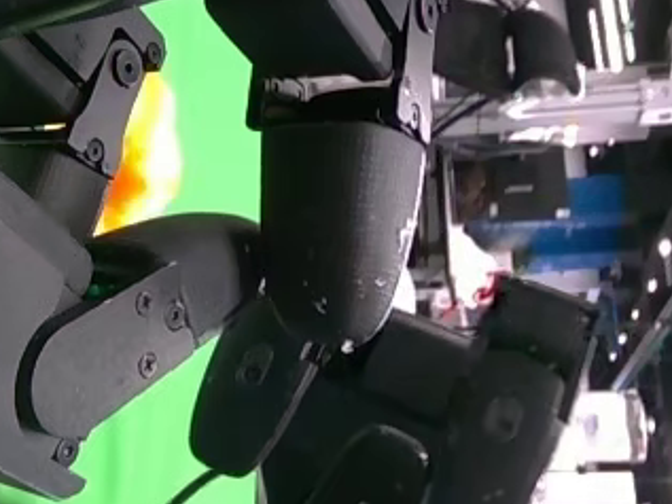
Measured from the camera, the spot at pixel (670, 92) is 2.42 m away.
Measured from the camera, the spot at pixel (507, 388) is 0.20 m away.
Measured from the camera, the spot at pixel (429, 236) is 3.17 m away.
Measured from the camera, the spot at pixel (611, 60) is 5.50 m away.
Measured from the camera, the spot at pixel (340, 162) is 0.15 m away.
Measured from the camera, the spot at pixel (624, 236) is 5.70 m away.
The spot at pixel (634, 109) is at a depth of 2.45 m.
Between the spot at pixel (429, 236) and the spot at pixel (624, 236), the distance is 2.99 m.
